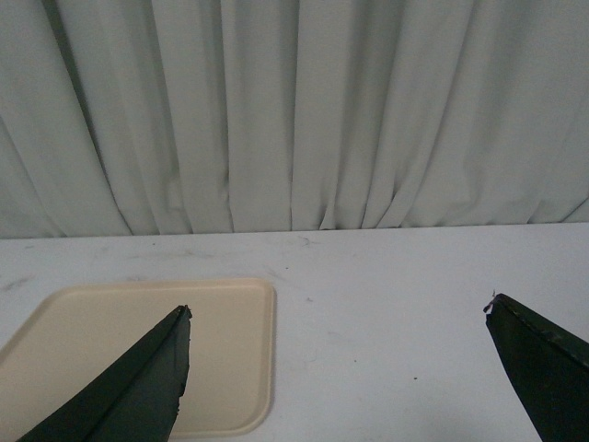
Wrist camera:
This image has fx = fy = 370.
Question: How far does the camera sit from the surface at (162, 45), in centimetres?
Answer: approximately 45 centimetres

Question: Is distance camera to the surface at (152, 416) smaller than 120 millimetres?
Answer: yes

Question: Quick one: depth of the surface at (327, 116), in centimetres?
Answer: approximately 50 centimetres

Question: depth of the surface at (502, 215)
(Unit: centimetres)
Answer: approximately 62 centimetres

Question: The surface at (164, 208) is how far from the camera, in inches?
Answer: approximately 23 inches

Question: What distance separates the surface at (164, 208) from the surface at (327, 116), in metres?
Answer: approximately 0.30 metres

